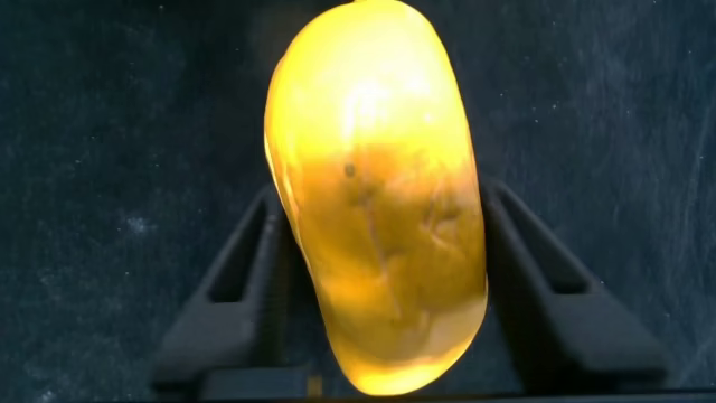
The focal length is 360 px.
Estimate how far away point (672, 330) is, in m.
0.21
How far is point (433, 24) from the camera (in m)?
0.15
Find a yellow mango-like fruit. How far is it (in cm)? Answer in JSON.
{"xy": [369, 144], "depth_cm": 7.3}
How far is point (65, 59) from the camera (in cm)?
9.8
